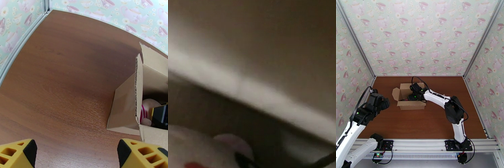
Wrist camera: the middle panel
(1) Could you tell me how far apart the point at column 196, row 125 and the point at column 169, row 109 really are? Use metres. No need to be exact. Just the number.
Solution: 0.02
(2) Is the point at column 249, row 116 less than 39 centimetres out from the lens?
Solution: Yes.
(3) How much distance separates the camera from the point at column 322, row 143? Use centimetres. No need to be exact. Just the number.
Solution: 17
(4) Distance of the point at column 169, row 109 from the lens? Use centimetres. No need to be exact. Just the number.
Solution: 16
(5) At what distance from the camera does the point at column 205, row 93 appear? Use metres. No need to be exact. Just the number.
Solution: 0.16
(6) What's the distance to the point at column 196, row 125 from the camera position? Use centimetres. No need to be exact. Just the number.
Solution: 16
